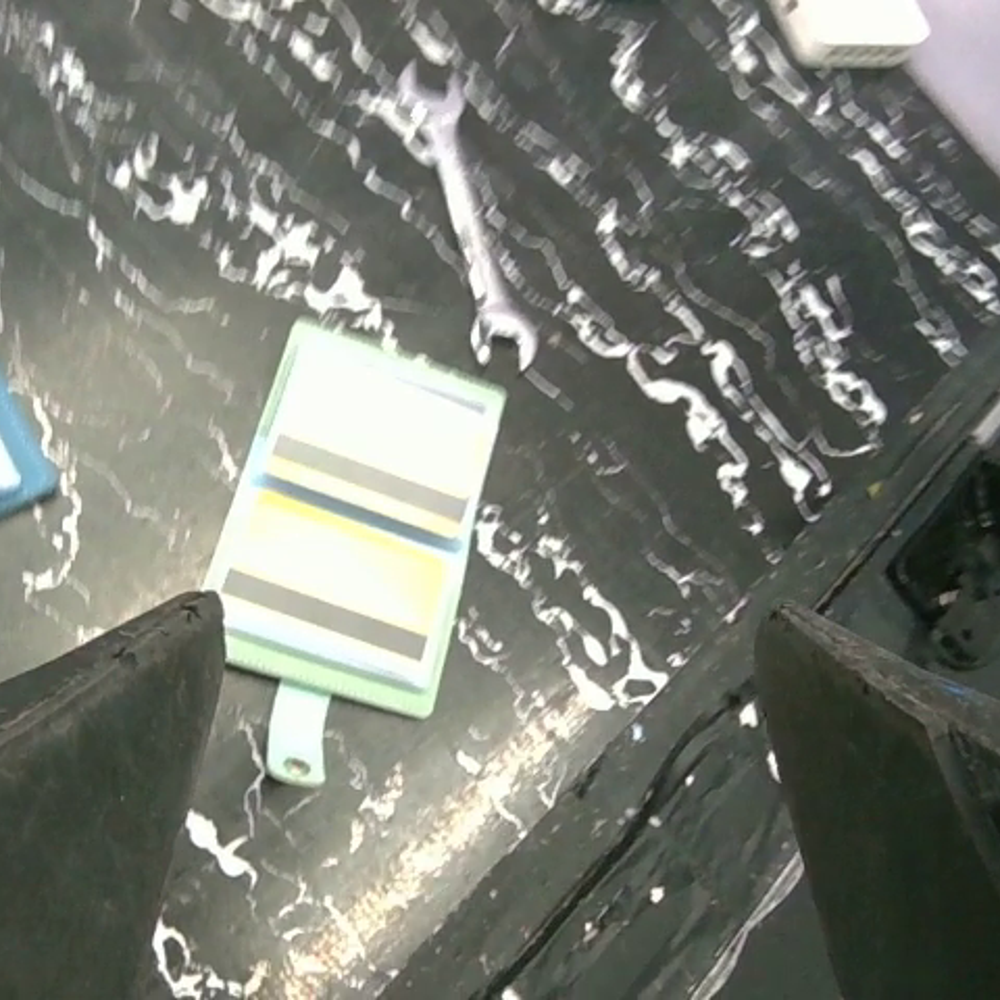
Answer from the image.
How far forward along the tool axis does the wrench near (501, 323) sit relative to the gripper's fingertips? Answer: 280 millimetres in the pointing direction.
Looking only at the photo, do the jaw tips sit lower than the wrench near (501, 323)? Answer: Yes.
